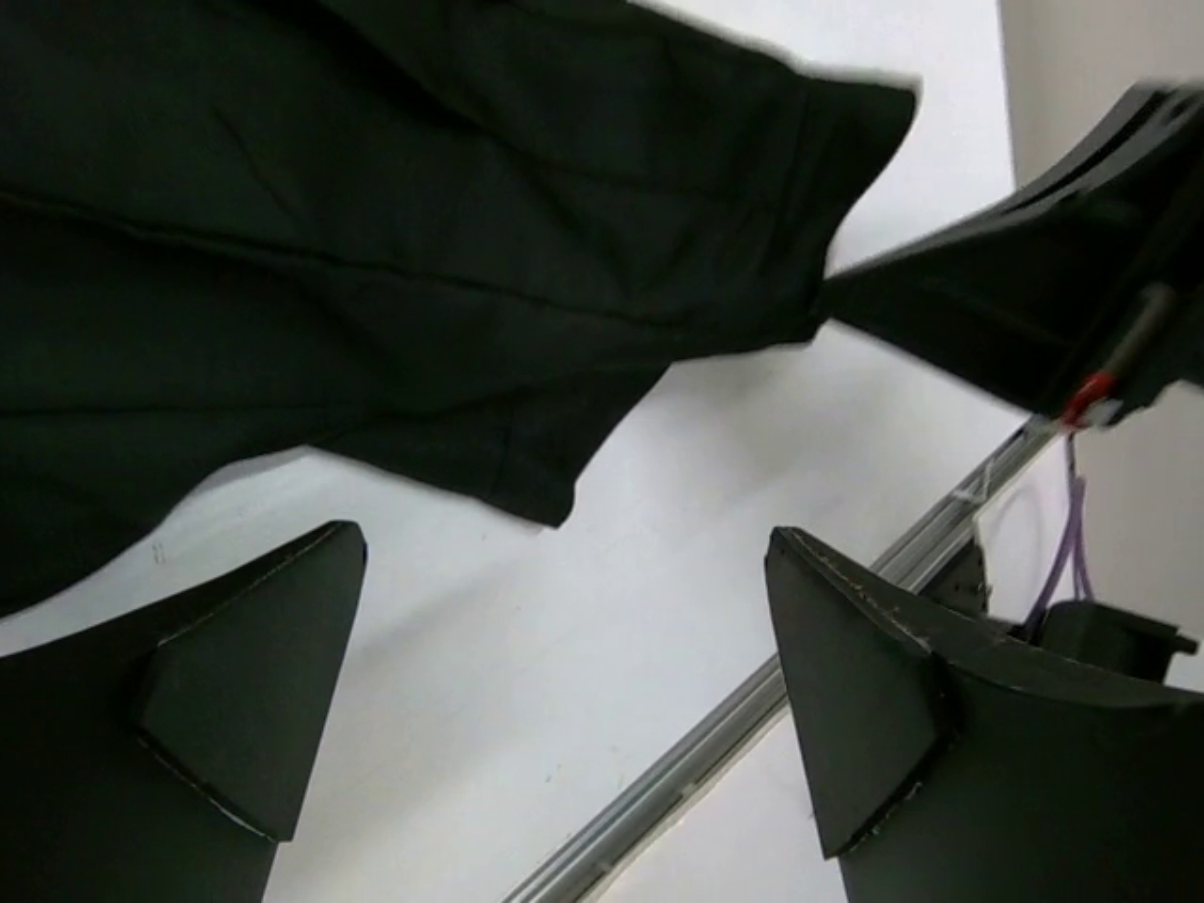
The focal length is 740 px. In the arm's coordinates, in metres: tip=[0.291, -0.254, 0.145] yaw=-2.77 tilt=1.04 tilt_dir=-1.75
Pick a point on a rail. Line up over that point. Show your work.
Rail: pixel (753, 706)
Spot straight below the gripper: (316, 491)
Offset right in the image ≈ 0.248 m
Offset up in the image ≈ -0.141 m
Image right, in the arm's axes = (cos(yaw), sin(yaw)) = (cos(-2.77), sin(-2.77)) = (-0.932, -0.363)
Image up, in the arm's axes = (-sin(yaw), cos(yaw)) = (0.363, -0.932)
Move = offset right × image right + offset up × image up = 0.248 × (-0.932, -0.363) + (-0.141) × (0.363, -0.932) = (-0.282, 0.041) m
Target = tip + move = (0.291, -0.254) + (-0.282, 0.041) = (0.009, -0.213) m
Distance to move = √((-0.282)² + 0.041²) = 0.285 m
Already lined up (within 0.02 m)? 0.285 ≥ 0.02, so no
